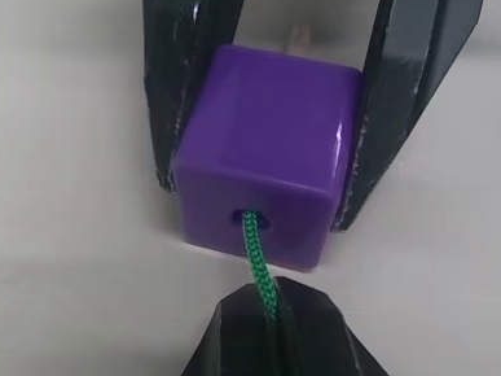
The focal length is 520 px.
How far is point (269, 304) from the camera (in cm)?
8.9
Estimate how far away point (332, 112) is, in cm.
9.0
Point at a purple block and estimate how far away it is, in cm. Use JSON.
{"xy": [266, 143], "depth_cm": 8.8}
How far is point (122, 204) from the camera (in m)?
0.12
